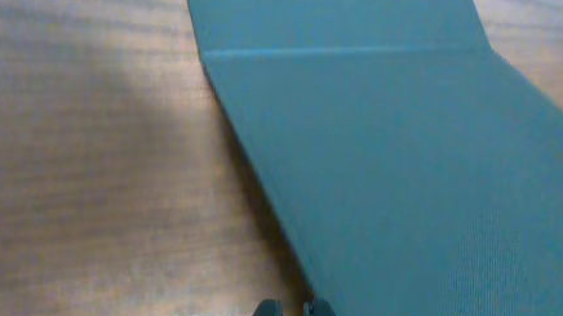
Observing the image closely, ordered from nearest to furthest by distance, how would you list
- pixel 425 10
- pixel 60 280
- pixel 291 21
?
1. pixel 60 280
2. pixel 291 21
3. pixel 425 10

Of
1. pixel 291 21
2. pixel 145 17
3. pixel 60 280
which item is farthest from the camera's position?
pixel 291 21

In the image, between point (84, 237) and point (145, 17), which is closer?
point (84, 237)

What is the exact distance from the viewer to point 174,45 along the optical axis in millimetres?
200

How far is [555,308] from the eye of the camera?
13.6 cm

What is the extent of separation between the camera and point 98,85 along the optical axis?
0.594 ft

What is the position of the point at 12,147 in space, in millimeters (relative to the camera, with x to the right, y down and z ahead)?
(-102, -4, 162)

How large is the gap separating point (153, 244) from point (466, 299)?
118 millimetres

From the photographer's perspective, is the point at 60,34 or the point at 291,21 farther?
the point at 291,21

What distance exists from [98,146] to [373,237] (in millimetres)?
115

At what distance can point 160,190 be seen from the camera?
0.177 metres

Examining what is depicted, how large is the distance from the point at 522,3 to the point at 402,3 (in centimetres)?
12.3

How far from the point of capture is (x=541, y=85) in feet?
0.971

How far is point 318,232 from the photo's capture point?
0.142 metres

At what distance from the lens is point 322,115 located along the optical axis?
188 mm

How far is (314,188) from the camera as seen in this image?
15.6 centimetres

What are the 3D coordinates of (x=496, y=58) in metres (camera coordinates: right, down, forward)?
(0.140, -0.064, 0.268)

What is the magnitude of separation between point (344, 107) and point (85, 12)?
0.401 feet

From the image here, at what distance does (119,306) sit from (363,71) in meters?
0.159

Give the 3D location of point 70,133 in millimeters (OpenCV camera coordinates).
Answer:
(-84, -10, 171)

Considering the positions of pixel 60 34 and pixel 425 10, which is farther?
pixel 425 10

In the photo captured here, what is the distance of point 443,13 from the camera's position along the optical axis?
275 mm

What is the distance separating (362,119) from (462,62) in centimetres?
10.5
